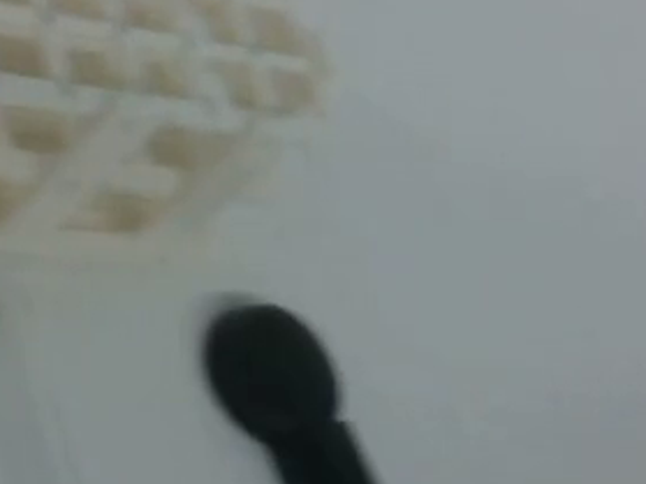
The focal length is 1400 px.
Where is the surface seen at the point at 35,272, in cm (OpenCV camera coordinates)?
(-6.7, 0.7, 32.2)

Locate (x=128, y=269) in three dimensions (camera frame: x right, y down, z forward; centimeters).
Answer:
(-4.7, 0.7, 33.8)

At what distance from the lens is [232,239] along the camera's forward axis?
36.5 cm

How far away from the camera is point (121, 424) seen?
314 mm

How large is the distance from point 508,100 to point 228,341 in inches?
6.43

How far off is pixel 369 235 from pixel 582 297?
0.258 ft

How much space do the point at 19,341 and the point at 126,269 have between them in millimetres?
38

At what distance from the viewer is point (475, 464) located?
37.2cm

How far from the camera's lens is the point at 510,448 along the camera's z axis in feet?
1.25

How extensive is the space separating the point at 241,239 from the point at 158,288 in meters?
0.03

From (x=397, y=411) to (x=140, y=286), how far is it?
7.7 cm

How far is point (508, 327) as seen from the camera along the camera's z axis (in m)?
0.41

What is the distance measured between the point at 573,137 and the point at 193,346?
0.19m

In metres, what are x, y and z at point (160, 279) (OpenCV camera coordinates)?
(-0.040, 0.009, 0.342)

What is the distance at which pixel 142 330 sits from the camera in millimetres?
331

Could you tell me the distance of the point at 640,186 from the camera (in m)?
0.48

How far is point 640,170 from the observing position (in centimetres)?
48.6

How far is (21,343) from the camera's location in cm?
31.0
